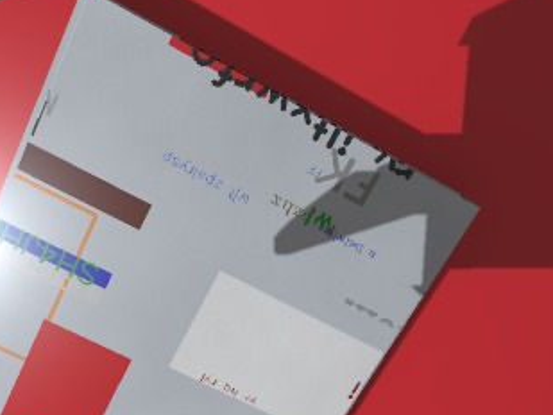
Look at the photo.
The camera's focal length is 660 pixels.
Find the depth of the book at pixel column 163, row 319. Use a full sentence.
=> The book at pixel column 163, row 319 sits 194 millimetres from the camera.
How far is the surface at column 179, row 138 from where the picture was taken? Use a full sentence.
=> The photo places the surface at column 179, row 138 at a depth of 183 millimetres.
What's the depth to the surface at column 480, row 176? Use a full sentence.
=> The photo places the surface at column 480, row 176 at a depth of 201 millimetres.
